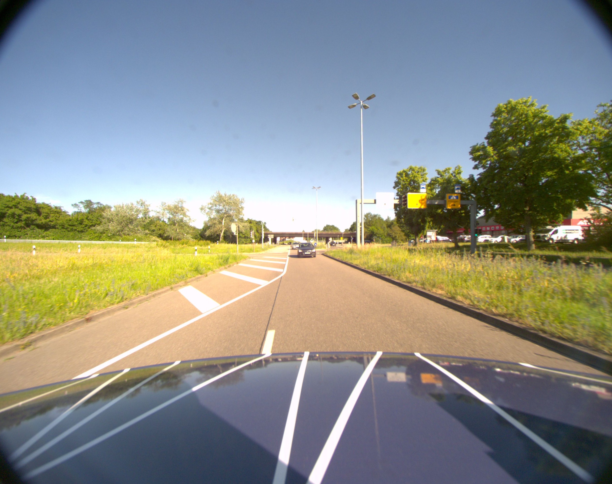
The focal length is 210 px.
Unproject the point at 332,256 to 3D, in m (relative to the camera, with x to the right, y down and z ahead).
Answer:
(2.25, 1.05, 19.29)

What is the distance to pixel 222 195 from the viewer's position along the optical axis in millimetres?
58810

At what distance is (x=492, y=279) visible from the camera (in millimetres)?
5629

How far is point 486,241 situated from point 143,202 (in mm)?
69498

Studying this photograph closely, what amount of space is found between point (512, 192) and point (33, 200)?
7836 centimetres

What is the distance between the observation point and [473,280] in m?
5.70

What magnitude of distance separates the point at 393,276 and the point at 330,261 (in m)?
9.03

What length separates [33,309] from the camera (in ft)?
16.0

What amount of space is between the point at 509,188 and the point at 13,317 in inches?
1228

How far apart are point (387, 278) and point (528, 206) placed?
24892mm

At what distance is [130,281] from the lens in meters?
8.04

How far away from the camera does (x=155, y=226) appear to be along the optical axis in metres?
66.5

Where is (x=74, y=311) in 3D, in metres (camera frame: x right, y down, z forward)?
(-5.03, 1.45, 4.64)

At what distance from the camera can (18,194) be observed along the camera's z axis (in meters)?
40.8

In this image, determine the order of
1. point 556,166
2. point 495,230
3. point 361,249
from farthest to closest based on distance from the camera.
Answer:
point 495,230
point 556,166
point 361,249

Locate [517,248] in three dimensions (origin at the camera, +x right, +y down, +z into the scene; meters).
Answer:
(26.79, 0.54, 27.31)

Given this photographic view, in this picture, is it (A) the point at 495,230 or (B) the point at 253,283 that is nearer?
(B) the point at 253,283

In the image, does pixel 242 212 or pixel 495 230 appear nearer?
pixel 242 212

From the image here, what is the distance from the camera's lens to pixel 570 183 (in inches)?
713

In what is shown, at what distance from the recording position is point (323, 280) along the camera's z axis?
8889mm

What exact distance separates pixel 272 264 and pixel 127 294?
395 inches

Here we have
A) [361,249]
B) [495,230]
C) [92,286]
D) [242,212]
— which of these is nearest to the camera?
[92,286]

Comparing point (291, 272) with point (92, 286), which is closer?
point (92, 286)
